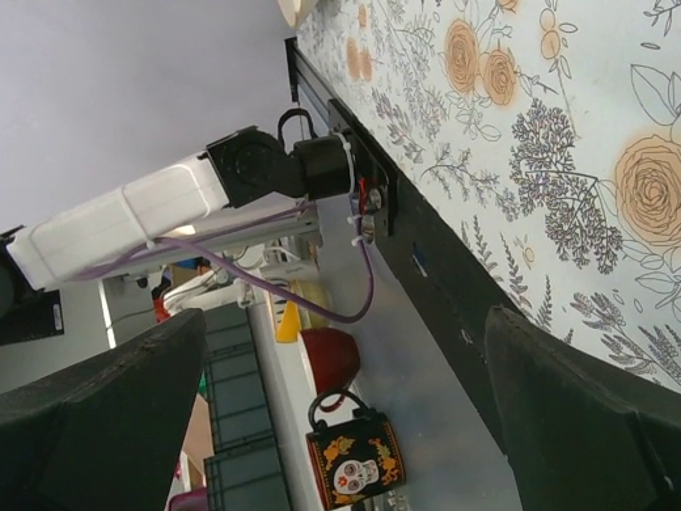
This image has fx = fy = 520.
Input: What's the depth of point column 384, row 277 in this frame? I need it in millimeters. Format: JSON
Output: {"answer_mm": 553}
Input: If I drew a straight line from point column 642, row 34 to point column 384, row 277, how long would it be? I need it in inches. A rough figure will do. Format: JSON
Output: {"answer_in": 16}
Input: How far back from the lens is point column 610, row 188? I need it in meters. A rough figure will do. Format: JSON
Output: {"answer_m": 0.20}
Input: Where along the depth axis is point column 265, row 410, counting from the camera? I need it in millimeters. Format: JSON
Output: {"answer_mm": 2573}
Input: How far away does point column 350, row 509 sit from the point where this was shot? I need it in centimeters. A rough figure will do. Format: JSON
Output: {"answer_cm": 102}
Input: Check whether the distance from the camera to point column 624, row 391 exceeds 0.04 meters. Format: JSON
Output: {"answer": true}
